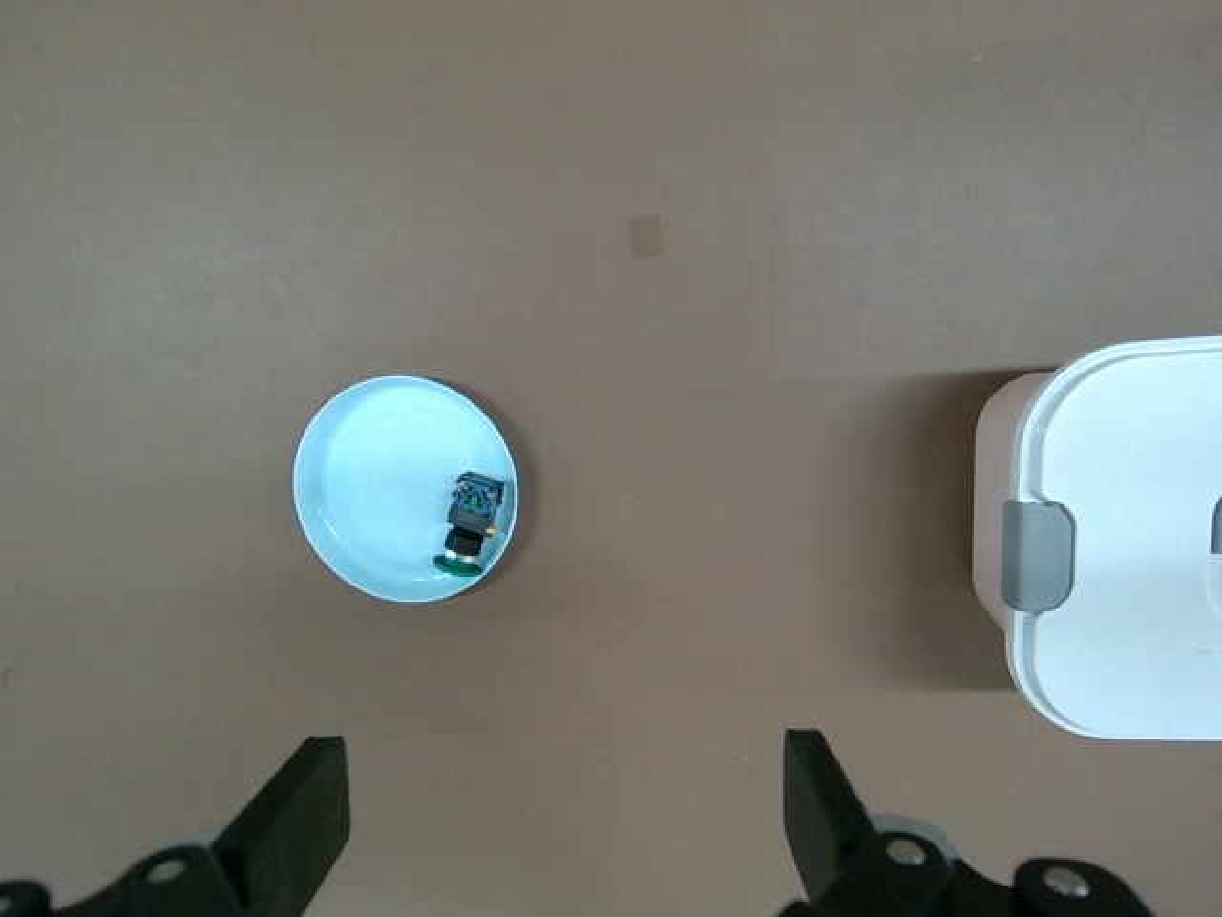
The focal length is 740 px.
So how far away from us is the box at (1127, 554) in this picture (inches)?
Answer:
The camera is 16.6 inches from the box at (1127, 554).
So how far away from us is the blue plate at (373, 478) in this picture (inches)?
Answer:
The camera is 23.9 inches from the blue plate at (373, 478).
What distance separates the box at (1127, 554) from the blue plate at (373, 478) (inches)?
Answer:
~20.8 inches
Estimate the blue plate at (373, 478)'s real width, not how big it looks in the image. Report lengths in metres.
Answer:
Best guess: 0.186 metres.
